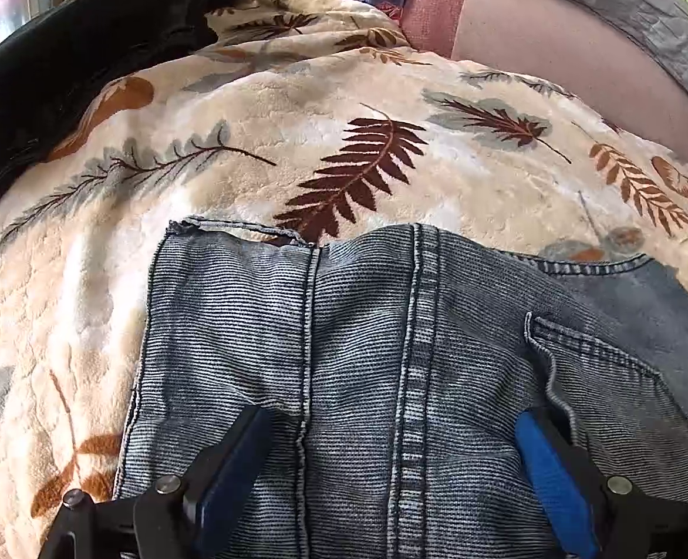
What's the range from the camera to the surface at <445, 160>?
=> Approx. 24.3 centimetres.
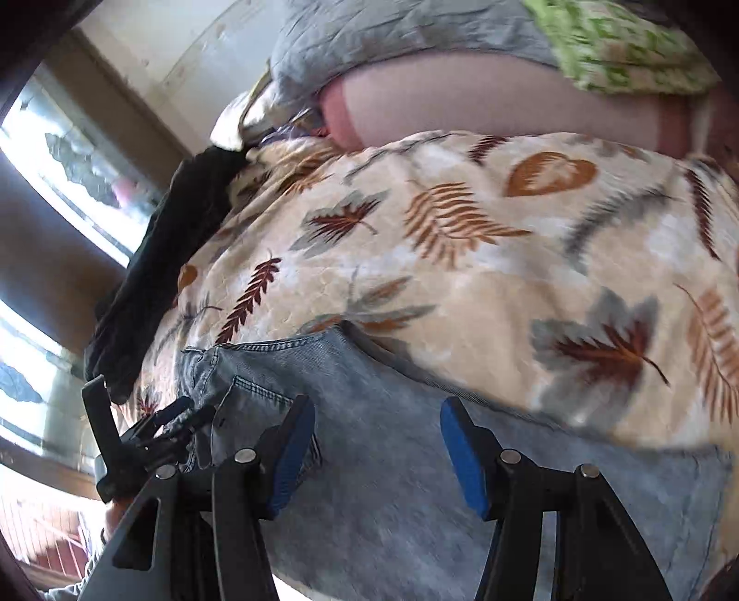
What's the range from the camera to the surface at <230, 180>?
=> Approx. 64.6 centimetres.
